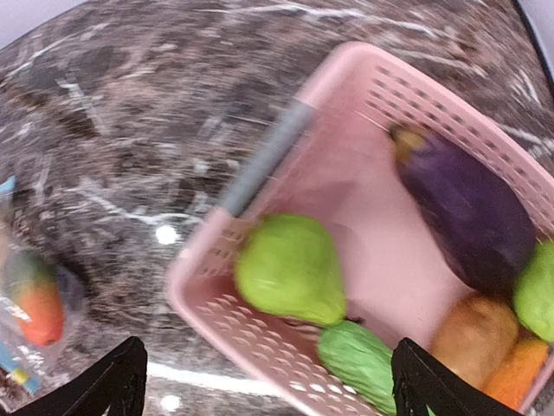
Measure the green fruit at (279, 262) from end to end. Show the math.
Physical size ≈ 7.2 cm
Opposite edges: (239, 254), (340, 276)
Apparent size = √((340 - 239)² + (276 - 254)²) = 103 px
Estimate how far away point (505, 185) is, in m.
0.160
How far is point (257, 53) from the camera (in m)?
0.278
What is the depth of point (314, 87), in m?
0.171
